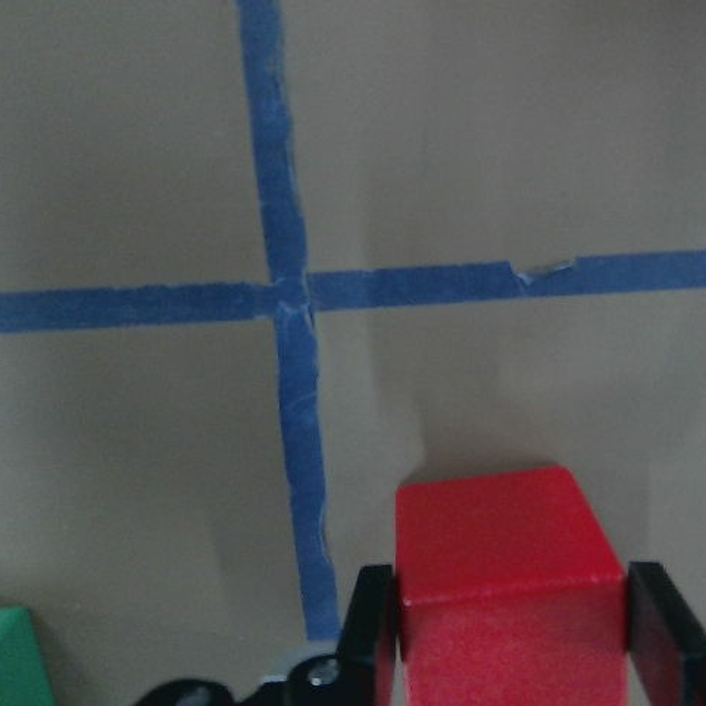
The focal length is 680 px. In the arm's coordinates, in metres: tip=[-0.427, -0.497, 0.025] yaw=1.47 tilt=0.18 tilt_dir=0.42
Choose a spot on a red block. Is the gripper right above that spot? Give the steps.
Red block: at (512, 574)
Going straight down, the gripper lands at: (508, 600)
Gap right in the picture ≈ -0.001 m
Gap up in the picture ≈ 0.015 m
Picture right, in the arm's axes = (cos(yaw), sin(yaw)) = (cos(1.47), sin(1.47)) = (0.101, 0.995)
Picture up, in the arm's axes = (-sin(yaw), cos(yaw)) = (-0.995, 0.101)
Move = gap right · picture right + gap up · picture up = -0.001 · (0.101, 0.995) + 0.015 · (-0.995, 0.101) = (-0.015, 0.001) m
Goal = tip + move = (-0.427, -0.497) + (-0.015, 0.001) = (-0.442, -0.496) m
Distance to move = √((-0.015)² + 0.001²) = 0.015 m
Lined up (within 0.02 m)? 0.015 < 0.02, so yes
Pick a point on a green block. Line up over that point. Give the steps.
Green block: at (12, 665)
Going straight down, the gripper lands at: (508, 600)
Gap right in the picture ≈ -0.126 m
Gap up in the picture ≈ -0.023 m
Picture right, in the arm's axes = (cos(yaw), sin(yaw)) = (cos(1.47), sin(1.47)) = (0.101, 0.995)
Picture up, in the arm's axes = (-sin(yaw), cos(yaw)) = (-0.995, 0.101)
Move = gap right · picture right + gap up · picture up = -0.126 · (0.101, 0.995) + (-0.023) · (-0.995, 0.101) = (0.010, -0.128) m
Goal = tip + move = (-0.427, -0.497) + (0.010, -0.128) = (-0.417, -0.625) m
Distance to move = √(0.010² + (-0.128)²) = 0.128 m
Lined up already (within 0.02 m)? 0.128 ≥ 0.02, so no
